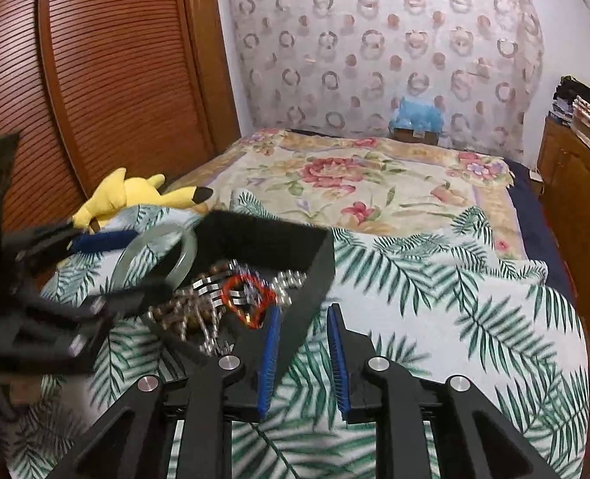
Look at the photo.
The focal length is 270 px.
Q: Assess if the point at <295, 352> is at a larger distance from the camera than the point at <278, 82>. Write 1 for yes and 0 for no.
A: 0
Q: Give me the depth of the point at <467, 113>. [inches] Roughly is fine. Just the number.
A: 55
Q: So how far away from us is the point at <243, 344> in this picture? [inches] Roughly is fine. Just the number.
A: 4
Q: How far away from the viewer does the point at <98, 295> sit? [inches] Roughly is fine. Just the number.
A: 4
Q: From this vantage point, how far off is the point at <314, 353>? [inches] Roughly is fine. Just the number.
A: 7
